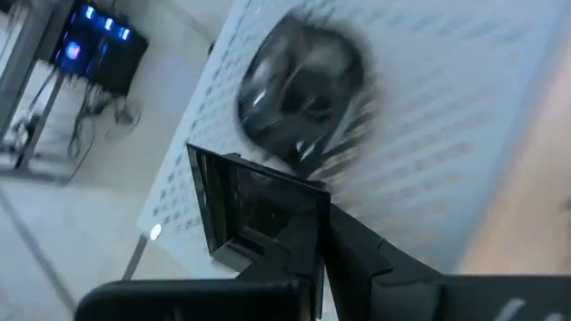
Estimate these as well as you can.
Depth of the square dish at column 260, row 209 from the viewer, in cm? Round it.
12 centimetres
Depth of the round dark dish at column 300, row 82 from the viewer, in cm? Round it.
18 centimetres
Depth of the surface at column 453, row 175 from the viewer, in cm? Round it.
14 centimetres
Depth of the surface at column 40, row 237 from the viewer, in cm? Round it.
220 centimetres
